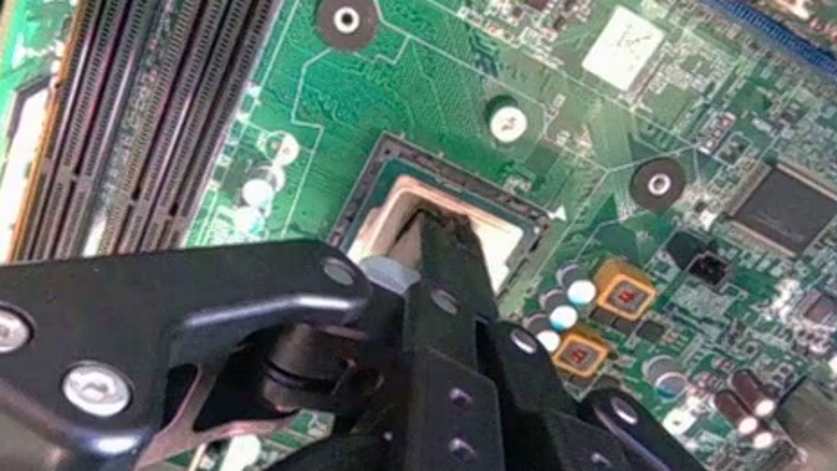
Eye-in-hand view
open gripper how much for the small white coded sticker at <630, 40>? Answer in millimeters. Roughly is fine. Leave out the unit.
11
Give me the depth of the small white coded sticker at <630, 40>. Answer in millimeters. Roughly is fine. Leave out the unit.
139
